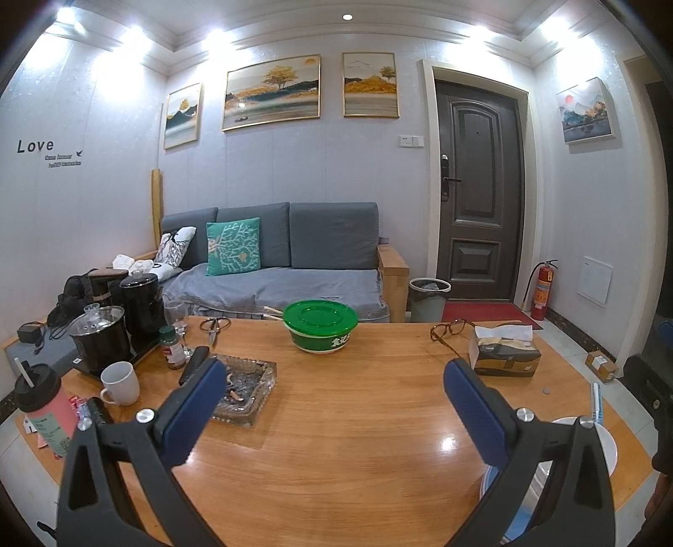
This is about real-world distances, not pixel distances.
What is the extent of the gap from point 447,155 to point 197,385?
2211 millimetres

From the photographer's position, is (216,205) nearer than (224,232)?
No

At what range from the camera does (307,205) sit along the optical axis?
5.573ft

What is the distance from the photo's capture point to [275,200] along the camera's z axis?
1798mm

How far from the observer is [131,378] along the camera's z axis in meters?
0.346

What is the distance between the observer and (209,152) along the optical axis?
5.643 ft

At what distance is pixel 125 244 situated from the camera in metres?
1.537

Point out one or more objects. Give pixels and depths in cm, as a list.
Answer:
- varnished wooden table [358, 420]: 37.9 cm

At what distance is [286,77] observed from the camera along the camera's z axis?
1479 mm

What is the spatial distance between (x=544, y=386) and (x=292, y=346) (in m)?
0.603

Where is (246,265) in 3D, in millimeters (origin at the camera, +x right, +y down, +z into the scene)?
(-610, -133, 1684)

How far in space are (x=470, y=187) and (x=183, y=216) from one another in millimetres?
2372

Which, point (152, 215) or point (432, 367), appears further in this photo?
point (152, 215)

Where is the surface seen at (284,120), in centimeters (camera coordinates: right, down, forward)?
(-37.6, -121.7, 161.0)

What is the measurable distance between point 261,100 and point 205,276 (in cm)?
140.3

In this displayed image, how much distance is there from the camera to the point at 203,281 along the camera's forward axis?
150.0 cm

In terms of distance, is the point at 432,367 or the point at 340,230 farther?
the point at 340,230

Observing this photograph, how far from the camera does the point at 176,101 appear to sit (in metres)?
1.559
